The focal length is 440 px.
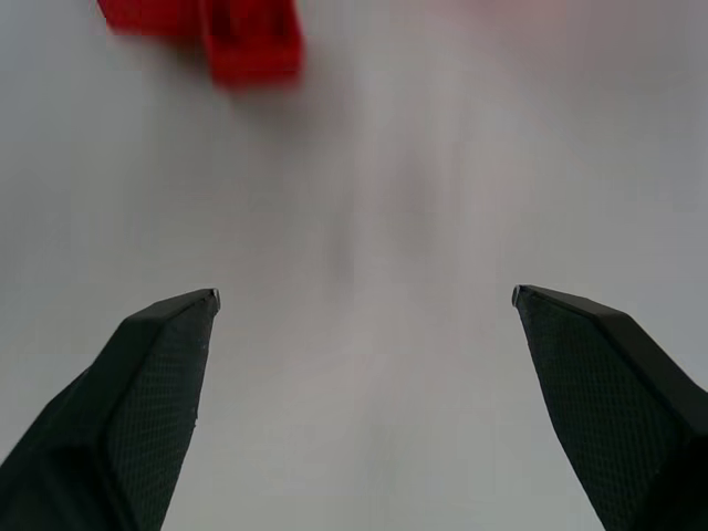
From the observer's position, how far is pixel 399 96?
0.622 ft

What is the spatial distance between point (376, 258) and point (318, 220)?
0.028 meters

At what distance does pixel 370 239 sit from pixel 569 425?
11.0 cm

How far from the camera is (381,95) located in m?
0.188

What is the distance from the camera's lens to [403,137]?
0.187 m

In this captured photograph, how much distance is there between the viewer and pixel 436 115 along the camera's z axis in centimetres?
19.1

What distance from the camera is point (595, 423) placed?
0.234ft

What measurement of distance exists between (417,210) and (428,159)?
0.024 meters

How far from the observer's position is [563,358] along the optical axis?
0.081 m

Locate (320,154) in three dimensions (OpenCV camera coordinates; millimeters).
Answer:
(-11, -45, 179)

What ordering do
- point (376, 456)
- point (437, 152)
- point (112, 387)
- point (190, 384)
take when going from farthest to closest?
point (437, 152) → point (376, 456) → point (190, 384) → point (112, 387)

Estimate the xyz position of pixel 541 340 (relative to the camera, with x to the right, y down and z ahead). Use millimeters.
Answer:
(41, 16, 91)

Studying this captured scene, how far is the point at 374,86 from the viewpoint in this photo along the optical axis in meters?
0.187

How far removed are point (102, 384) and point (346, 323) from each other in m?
0.110

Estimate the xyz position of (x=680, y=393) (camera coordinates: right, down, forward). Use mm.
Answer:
(47, 18, 60)

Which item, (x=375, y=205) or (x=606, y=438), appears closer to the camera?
(x=606, y=438)

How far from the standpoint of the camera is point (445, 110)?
0.193 m

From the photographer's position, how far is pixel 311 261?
0.555ft

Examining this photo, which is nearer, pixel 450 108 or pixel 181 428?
pixel 181 428

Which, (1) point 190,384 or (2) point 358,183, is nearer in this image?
(1) point 190,384

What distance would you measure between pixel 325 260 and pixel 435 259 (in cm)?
4.5

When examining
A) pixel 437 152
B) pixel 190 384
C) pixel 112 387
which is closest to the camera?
pixel 112 387
